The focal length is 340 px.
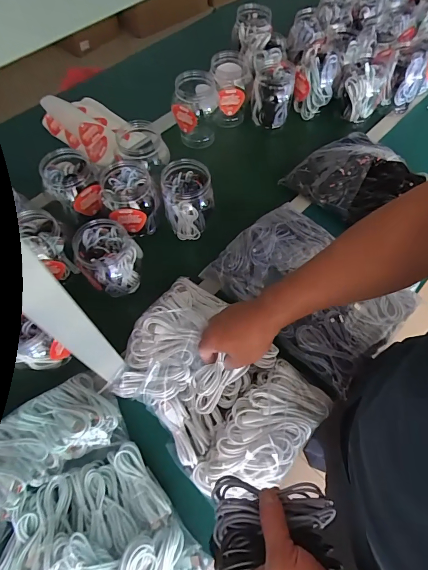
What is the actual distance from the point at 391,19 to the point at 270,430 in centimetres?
110.8

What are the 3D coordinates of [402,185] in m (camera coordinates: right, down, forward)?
(0.427, -0.225, 0.770)

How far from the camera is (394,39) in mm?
886

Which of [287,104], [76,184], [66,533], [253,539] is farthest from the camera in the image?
[287,104]

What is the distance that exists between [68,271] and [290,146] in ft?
2.241

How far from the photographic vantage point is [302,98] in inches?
35.38

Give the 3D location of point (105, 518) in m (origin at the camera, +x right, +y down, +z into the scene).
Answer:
(-0.155, 0.335, 0.488)

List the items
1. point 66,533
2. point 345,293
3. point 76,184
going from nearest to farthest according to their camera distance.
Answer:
1. point 345,293
2. point 66,533
3. point 76,184

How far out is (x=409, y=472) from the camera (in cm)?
26.8

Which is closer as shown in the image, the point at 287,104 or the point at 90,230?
the point at 90,230

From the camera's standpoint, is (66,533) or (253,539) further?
(66,533)

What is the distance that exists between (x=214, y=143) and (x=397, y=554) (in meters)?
0.891

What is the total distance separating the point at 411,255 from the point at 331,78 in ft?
2.278

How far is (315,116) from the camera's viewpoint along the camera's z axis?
929 mm

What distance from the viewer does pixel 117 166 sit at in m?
0.663

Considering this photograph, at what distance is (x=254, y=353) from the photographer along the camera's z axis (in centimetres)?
48.1

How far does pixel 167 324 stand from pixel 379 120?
83.1 cm

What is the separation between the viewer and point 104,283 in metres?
0.616

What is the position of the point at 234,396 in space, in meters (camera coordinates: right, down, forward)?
(0.034, 0.184, 0.565)

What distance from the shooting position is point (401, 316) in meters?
0.595

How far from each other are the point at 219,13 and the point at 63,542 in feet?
3.936

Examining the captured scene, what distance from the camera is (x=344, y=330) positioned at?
22.73 inches

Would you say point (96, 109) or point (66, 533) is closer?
point (66, 533)
